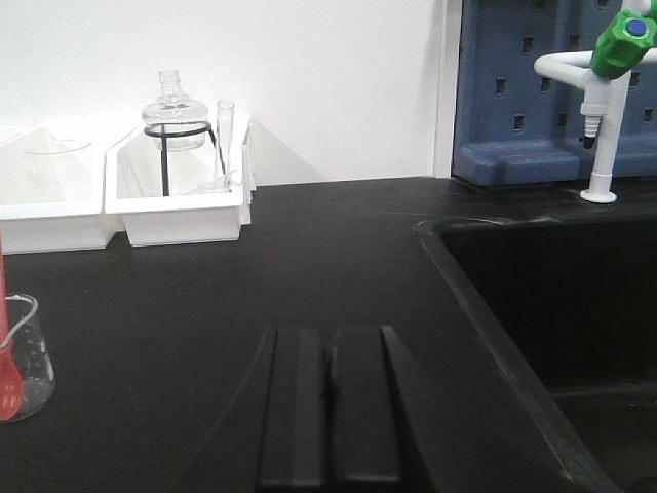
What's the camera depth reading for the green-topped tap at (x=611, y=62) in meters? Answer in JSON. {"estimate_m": 0.452}
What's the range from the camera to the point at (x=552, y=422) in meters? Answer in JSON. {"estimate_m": 0.321}
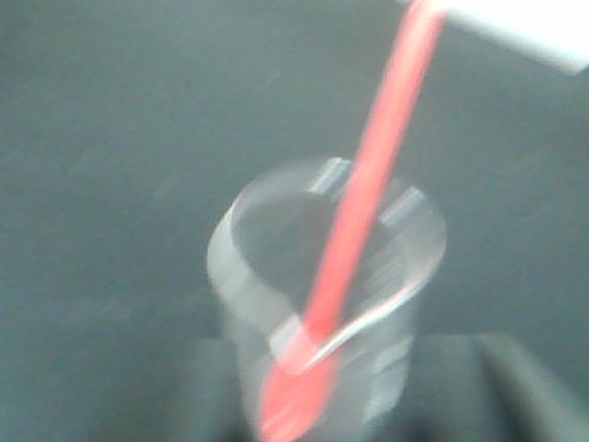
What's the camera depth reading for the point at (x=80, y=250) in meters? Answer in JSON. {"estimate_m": 0.319}
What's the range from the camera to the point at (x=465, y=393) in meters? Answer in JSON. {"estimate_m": 0.098}
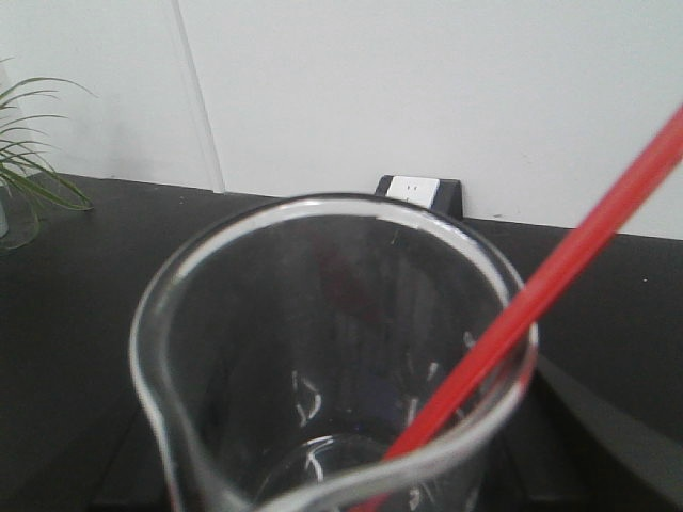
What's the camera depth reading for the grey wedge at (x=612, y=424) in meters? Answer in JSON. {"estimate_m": 0.082}
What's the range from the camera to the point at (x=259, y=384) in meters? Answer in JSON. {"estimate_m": 0.124}
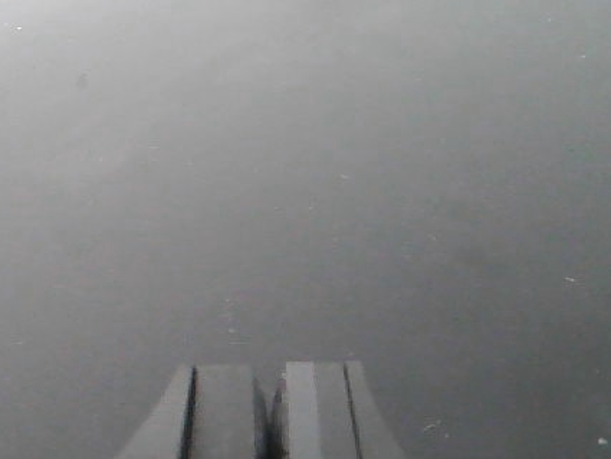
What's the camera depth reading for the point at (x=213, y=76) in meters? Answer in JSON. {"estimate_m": 0.485}
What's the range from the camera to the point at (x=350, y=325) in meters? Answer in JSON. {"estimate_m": 0.283}
